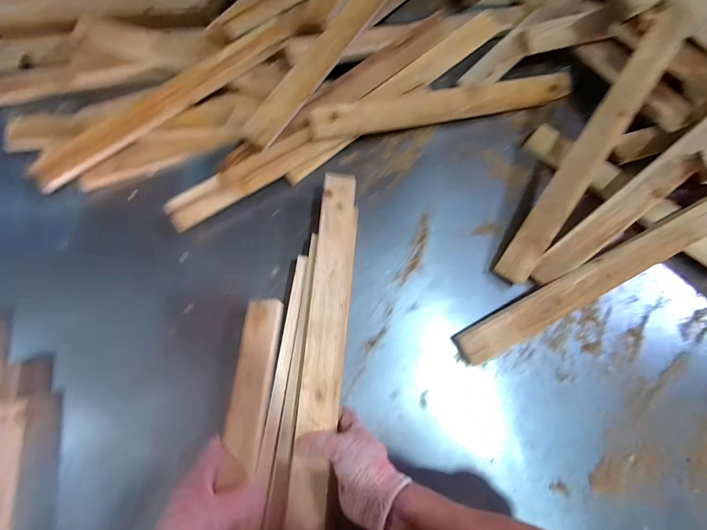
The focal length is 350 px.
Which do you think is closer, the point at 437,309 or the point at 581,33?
the point at 437,309

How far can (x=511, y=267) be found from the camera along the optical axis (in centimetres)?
57.7

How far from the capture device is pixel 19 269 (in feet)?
1.916

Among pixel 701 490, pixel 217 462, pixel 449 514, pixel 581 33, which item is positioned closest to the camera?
pixel 449 514

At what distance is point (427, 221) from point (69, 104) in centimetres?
75.2

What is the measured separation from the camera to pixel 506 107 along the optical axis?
67.0 centimetres

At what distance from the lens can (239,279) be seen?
579 mm

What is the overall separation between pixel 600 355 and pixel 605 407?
77mm

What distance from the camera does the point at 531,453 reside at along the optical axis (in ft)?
1.763

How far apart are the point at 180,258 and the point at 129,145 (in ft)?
0.758

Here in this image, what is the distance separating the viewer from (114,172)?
24.44 inches

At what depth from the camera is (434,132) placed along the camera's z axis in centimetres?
66.1

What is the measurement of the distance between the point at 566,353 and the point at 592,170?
29.4 cm

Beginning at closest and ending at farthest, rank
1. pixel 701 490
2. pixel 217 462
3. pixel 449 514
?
pixel 449 514
pixel 217 462
pixel 701 490

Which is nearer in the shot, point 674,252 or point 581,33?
point 674,252

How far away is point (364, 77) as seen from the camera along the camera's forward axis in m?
0.616

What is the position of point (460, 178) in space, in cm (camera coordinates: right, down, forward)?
(19.4, -15.7, 63.7)

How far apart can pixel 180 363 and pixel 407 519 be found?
396 mm

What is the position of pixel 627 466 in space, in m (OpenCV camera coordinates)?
(0.400, 0.295, 0.530)

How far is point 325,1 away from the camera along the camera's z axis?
2.080 ft

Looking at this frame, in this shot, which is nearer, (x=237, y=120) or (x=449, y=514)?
(x=449, y=514)

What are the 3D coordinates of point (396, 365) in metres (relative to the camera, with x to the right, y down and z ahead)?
(0.067, 0.157, 0.558)

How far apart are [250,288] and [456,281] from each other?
1.127 feet
